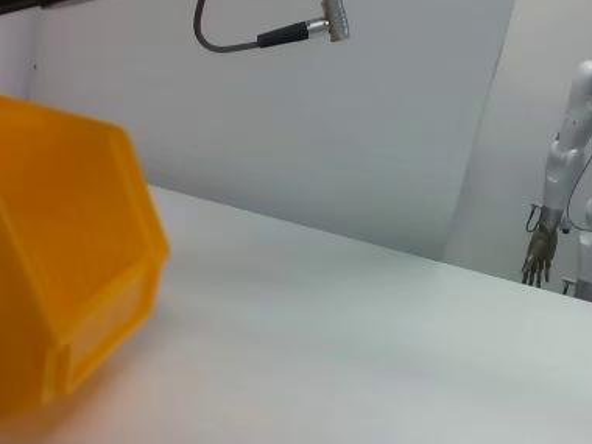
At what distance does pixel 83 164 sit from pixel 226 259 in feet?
0.698

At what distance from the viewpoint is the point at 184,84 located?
85.2 centimetres

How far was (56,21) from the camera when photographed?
86.2cm

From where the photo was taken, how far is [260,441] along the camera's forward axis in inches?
18.32

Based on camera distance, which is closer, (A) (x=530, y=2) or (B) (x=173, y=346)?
(B) (x=173, y=346)

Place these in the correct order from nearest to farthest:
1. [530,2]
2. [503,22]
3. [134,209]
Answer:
1. [134,209]
2. [503,22]
3. [530,2]

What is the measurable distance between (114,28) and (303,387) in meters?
0.445

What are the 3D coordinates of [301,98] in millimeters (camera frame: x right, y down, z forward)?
(5, -107, 834)

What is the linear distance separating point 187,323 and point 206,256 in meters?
0.124

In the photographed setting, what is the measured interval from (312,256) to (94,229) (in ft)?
0.873

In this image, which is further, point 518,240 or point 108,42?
point 518,240

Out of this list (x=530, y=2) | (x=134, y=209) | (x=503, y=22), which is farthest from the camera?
(x=530, y=2)

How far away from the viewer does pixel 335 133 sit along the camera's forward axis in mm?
835

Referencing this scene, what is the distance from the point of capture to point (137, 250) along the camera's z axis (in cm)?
51.0

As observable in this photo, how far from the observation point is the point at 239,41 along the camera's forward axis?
83.3 cm

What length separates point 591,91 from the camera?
2.236 m

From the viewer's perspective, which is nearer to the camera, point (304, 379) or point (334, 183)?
point (304, 379)

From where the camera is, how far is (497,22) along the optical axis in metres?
0.786

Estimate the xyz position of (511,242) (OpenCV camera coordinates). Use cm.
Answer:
(62.6, 5.8, 272.4)

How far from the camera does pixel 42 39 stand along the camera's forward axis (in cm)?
86.9

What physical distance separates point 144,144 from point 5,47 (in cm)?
13.7

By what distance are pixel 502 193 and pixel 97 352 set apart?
2354 mm

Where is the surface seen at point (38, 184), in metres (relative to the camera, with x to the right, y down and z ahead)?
(-0.135, -0.019, 0.514)
